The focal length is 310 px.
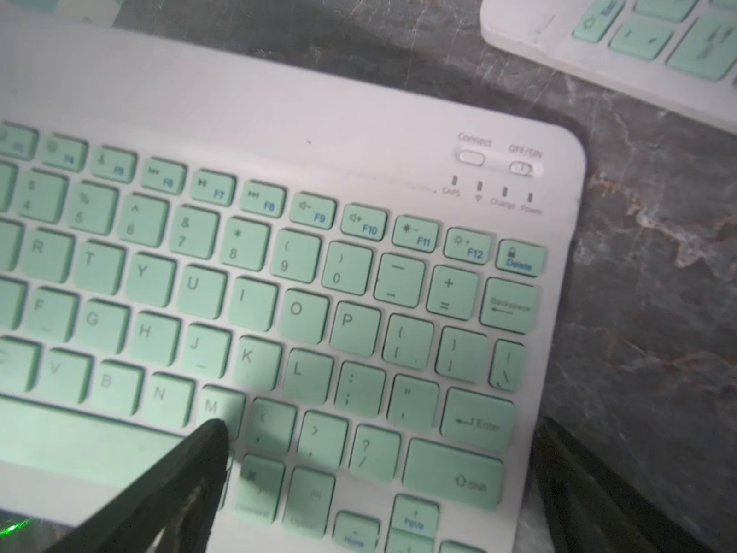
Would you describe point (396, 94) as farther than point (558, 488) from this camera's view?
Yes

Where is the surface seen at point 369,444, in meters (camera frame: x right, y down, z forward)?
(0.000, 0.049, 0.098)

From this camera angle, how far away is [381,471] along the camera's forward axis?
0.319 feet

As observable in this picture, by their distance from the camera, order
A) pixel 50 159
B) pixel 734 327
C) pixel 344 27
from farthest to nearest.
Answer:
pixel 344 27 > pixel 50 159 > pixel 734 327

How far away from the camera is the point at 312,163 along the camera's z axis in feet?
0.344

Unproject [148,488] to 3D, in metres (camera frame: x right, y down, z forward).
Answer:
(-0.048, 0.043, 0.071)

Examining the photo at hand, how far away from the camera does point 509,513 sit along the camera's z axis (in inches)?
3.67

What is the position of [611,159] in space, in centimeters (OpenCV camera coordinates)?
(7.9, -3.6, 9.7)

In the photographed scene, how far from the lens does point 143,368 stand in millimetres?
105

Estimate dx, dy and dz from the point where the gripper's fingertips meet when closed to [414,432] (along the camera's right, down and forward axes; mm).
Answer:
(11, -3, 1)

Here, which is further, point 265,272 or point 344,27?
point 344,27

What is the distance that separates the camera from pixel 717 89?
0.085m

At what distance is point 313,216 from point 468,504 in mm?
97

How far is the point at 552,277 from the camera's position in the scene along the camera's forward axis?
97 mm

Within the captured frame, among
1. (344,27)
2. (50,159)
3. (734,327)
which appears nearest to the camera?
(734,327)

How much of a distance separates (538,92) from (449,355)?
0.308 feet

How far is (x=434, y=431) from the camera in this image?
9.7 cm

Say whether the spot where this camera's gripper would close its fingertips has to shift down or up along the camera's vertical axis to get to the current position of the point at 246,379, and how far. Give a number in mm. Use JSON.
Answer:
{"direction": "up", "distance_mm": 17}

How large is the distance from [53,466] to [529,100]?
20.2 cm

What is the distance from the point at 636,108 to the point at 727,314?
6.3 cm

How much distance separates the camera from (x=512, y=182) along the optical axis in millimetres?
101

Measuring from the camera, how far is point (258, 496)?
0.325 feet

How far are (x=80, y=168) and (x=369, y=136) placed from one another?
0.100 meters

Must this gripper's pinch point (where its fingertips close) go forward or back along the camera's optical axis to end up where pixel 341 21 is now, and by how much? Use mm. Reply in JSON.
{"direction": "forward", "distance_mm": 52}

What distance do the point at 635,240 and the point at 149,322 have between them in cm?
15.8

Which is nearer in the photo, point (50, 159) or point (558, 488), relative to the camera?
point (558, 488)

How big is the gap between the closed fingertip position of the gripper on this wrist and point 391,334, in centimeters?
3.2
